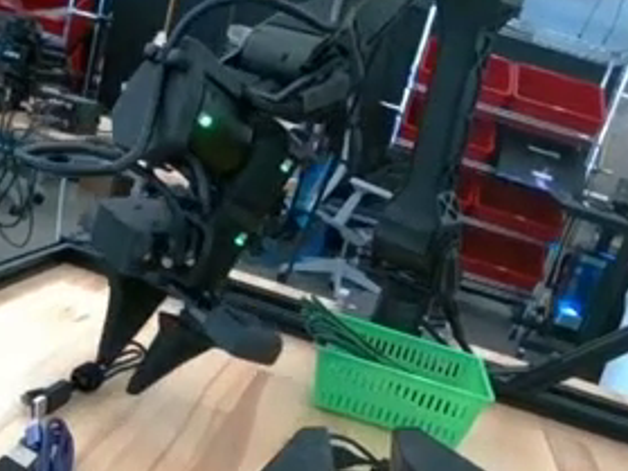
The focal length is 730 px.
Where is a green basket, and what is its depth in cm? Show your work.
Pixel: (431, 395)
Opposite edges: (318, 357), (486, 407)
Apparent size = sqrt((486 - 318)**2 + (407 - 357)**2) = 175 px
Physical size ~ 14.1 cm
Distance from the camera = focal length * physical size / apparent size = 730 * 14.1 / 175 = 58.8 cm
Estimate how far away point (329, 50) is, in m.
0.485
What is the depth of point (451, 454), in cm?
9.5
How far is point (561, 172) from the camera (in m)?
3.816
